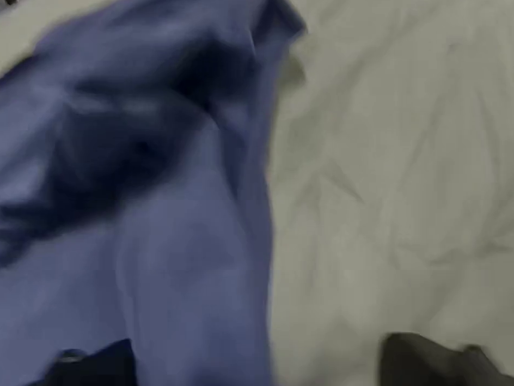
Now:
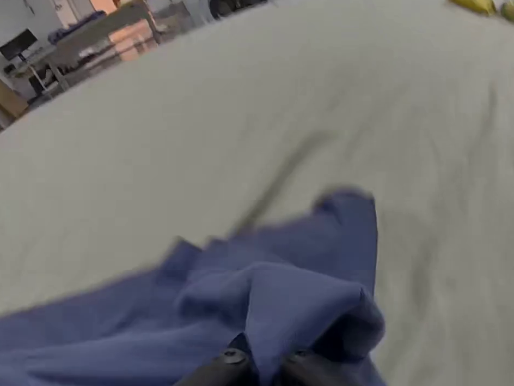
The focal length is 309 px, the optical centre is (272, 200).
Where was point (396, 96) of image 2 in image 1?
[423, 16]
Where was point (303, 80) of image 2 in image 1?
out of view
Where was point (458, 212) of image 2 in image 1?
out of view
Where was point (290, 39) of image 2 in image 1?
out of view
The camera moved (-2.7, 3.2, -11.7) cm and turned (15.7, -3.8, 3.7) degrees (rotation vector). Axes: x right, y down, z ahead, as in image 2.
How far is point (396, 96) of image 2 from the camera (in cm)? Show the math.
In image 1: (423, 16)
Lens distortion: too large to triangulate
Depth ≈ 31.1 cm
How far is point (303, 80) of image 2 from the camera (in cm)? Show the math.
In image 1: out of view, so can't triangulate
Depth ≈ 38.5 cm
